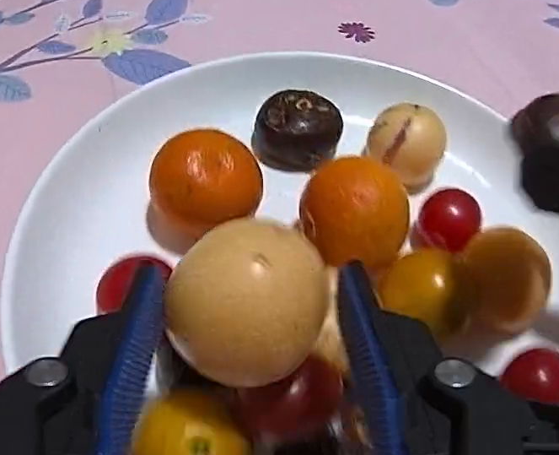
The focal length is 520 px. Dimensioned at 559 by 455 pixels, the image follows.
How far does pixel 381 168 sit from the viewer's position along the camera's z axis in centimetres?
19.7

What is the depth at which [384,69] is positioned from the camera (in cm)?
26.6

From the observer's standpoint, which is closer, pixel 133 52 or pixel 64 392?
pixel 64 392

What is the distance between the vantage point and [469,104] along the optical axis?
25.8cm

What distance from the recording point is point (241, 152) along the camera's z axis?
204mm

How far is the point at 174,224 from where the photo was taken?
203 millimetres

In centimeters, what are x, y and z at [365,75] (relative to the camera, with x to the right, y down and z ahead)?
(4.7, -8.0, 26.7)

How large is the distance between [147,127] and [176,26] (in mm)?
136

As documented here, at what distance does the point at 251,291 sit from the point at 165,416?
59 millimetres

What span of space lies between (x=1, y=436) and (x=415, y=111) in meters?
0.220

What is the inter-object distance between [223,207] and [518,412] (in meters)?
0.143

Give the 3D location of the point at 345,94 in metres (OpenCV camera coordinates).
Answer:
(0.035, -0.070, 0.268)

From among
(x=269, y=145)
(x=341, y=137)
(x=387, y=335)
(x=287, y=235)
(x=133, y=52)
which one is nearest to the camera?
(x=387, y=335)

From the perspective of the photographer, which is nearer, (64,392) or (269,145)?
(64,392)

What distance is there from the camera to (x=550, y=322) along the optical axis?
0.212 m

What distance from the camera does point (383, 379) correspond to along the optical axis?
8.5cm

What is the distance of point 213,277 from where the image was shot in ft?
0.357

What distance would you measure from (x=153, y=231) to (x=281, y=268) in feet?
0.398

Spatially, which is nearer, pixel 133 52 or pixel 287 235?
pixel 287 235

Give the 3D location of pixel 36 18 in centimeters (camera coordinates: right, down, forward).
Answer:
(-17.7, -14.7, 32.4)

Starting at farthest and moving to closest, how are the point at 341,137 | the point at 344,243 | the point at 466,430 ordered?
1. the point at 341,137
2. the point at 344,243
3. the point at 466,430

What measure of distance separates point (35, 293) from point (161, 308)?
82mm

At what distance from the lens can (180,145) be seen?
198 millimetres
